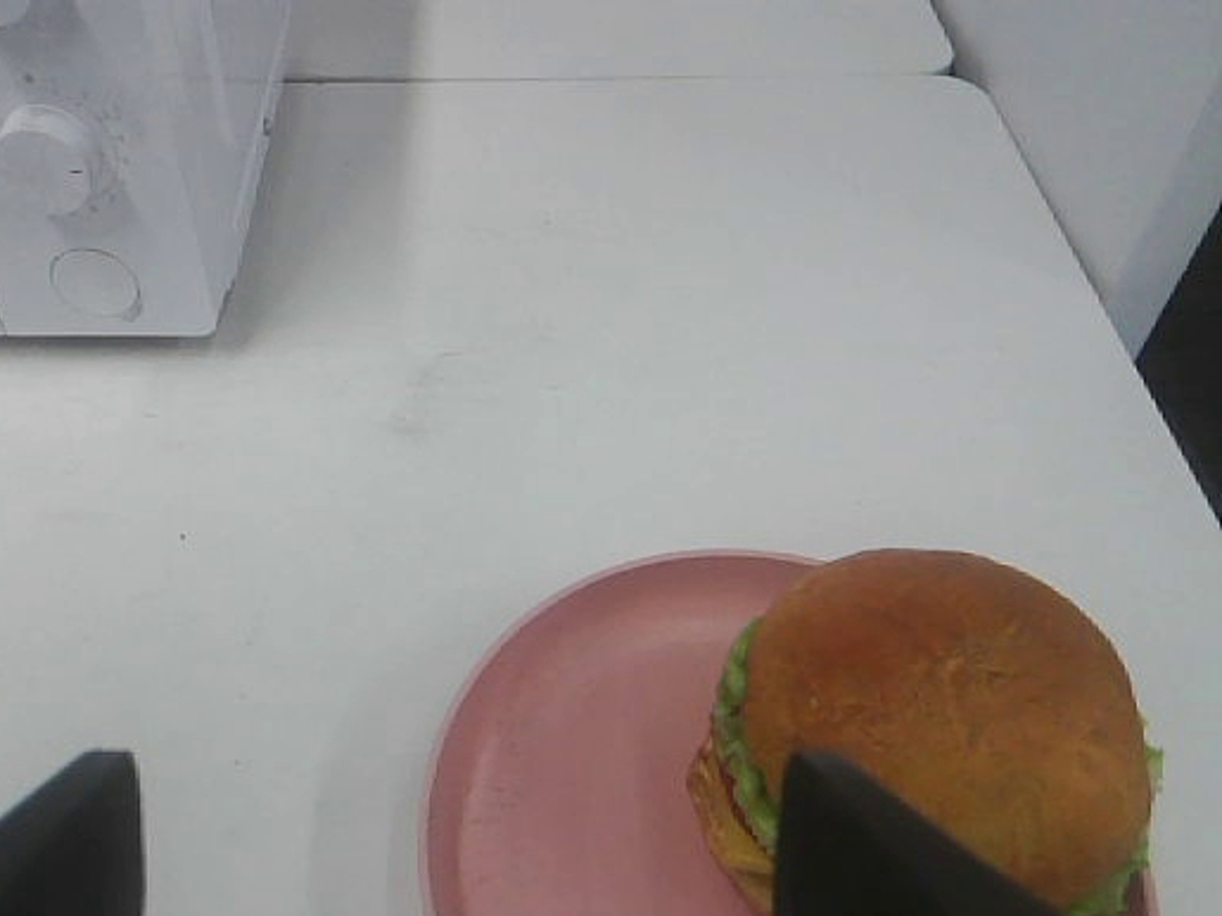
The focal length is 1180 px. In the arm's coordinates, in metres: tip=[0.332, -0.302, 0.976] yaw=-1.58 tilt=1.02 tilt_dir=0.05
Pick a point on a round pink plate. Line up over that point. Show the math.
Round pink plate: pixel (582, 810)
Spot straight below the gripper: below the image
Gap right in the image: about 0.024 m
Gap up in the image: about 0.109 m
Image right, in the arm's axes = (cos(yaw), sin(yaw)) = (cos(-1.58), sin(-1.58)) = (-0.009, -1.000)
Image up, in the arm's axes = (-sin(yaw), cos(yaw)) = (1.000, -0.009)
Move = gap right * image right + gap up * image up = 0.024 * (-0.009, -1.000) + 0.109 * (1.000, -0.009) = (0.109, -0.025) m
New position = tip + move = (0.332, -0.302) + (0.109, -0.025) = (0.441, -0.327) m
Distance to move = sqrt(0.109^2 + (-0.025)^2) = 0.112 m
Lined up already (within 0.02 m)? 0.112 >= 0.02, so no
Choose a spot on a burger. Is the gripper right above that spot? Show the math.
Burger: pixel (938, 715)
Spot straight below the gripper: below the image
Gap right in the image: about 0.106 m
Gap up in the image: about 0.088 m
Image right, in the arm's axes = (cos(yaw), sin(yaw)) = (cos(-1.58), sin(-1.58)) = (-0.009, -1.000)
Image up, in the arm's axes = (-sin(yaw), cos(yaw)) = (1.000, -0.009)
Move = gap right * image right + gap up * image up = 0.106 * (-0.009, -1.000) + 0.088 * (1.000, -0.009) = (0.087, -0.107) m
New position = tip + move = (0.332, -0.302) + (0.087, -0.107) = (0.419, -0.409) m
Distance to move = sqrt(0.087^2 + (-0.107)^2) = 0.138 m
Lined up (within 0.02 m)? 0.138 >= 0.02, so no
